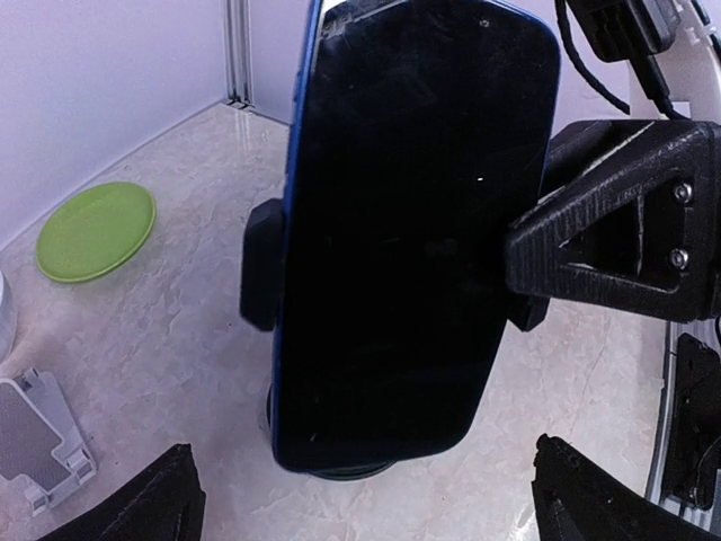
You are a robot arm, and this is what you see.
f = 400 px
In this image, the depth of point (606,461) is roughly 27cm.
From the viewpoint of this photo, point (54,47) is 31cm away.
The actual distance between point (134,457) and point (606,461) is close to 38cm.
